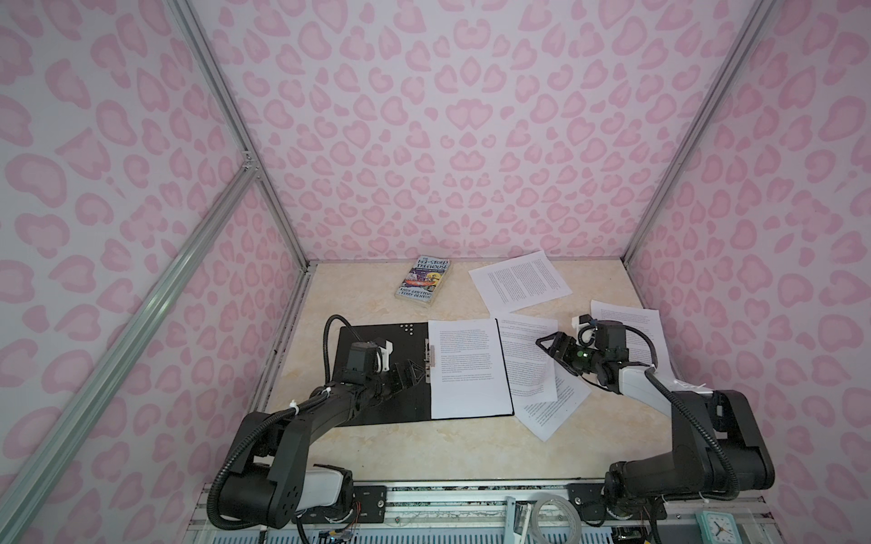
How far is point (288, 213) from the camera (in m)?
1.109
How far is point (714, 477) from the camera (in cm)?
43.0
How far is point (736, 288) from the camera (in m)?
0.820
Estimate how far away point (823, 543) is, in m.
0.632
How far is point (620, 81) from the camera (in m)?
0.835
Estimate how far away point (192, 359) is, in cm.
75.6
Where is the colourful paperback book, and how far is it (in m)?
(421, 283), 1.133 m
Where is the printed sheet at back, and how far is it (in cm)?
(527, 279), 118.1 cm
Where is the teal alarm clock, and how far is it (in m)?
(715, 527), 0.698 m
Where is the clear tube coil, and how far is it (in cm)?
(537, 536), 71.2 cm
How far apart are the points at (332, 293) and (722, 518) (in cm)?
116.1
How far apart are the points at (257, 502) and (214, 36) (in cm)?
92.8
